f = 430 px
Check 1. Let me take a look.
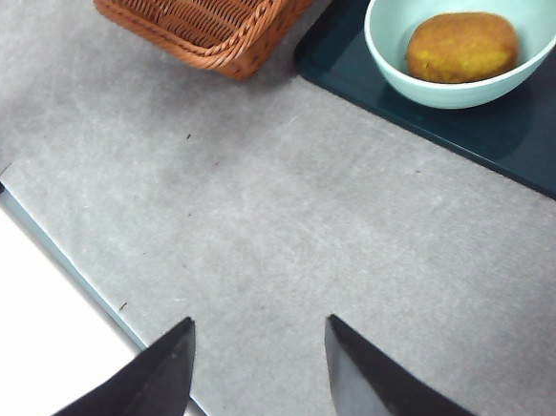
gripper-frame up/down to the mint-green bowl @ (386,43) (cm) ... up by 8.3
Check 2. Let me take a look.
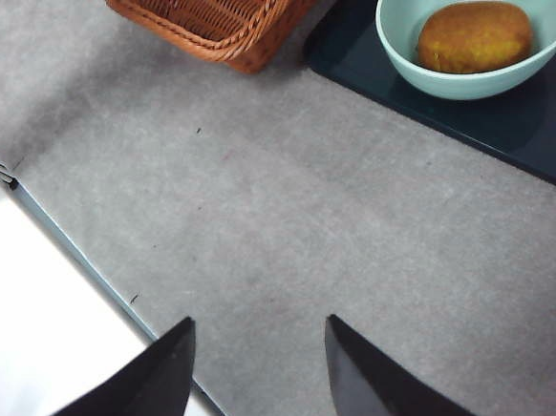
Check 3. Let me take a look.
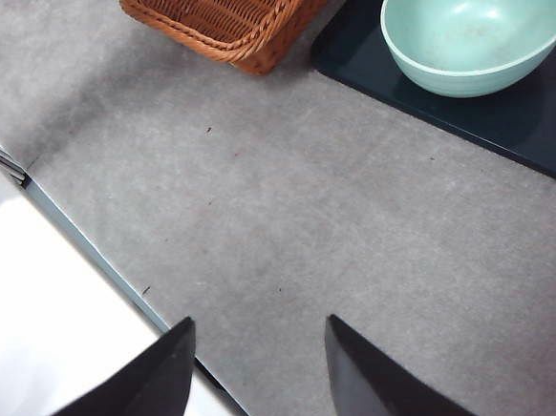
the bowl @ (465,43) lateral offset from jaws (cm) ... right by 16.2
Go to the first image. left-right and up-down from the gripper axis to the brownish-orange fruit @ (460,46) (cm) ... right by 13.1 and up by 8.0
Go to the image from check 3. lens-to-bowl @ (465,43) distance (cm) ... 33.8
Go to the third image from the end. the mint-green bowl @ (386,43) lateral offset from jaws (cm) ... right by 9.2
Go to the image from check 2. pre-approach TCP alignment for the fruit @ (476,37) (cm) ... right by 13.8 and up by 8.6
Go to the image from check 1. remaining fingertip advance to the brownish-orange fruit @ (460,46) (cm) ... 19.9
